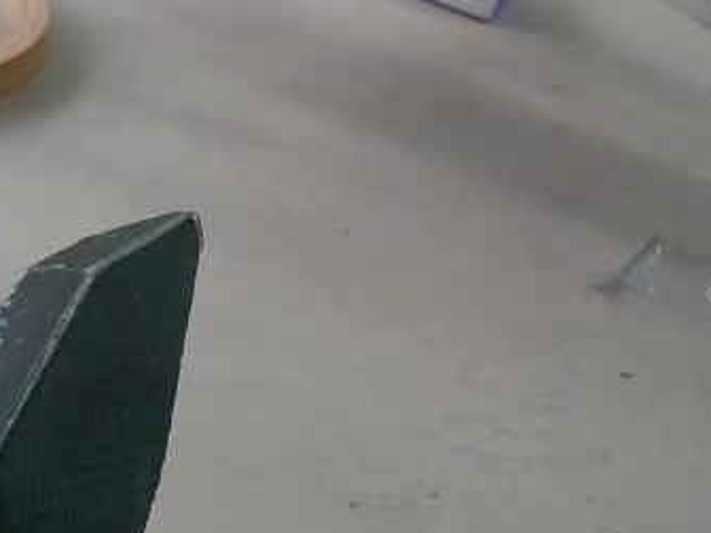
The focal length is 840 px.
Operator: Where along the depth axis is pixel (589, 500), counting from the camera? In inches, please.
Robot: 8.4 inches
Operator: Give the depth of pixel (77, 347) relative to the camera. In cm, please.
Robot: 7.1 centimeters
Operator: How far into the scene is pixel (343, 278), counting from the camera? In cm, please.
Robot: 25.8 centimeters
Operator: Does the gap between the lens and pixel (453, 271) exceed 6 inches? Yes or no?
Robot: yes
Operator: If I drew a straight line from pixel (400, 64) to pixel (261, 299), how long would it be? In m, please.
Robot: 0.185 meters
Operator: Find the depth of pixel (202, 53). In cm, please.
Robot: 34.4 centimeters
